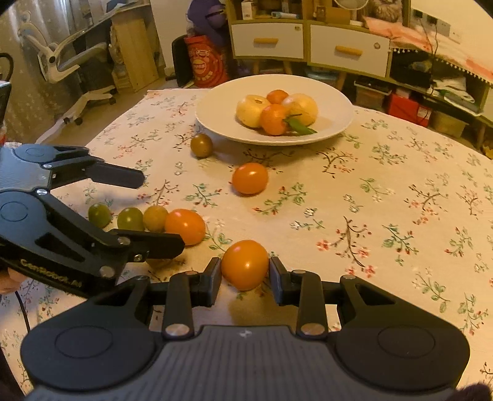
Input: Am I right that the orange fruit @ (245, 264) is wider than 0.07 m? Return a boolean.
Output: False
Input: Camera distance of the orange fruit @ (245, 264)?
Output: Roughly 0.134 m
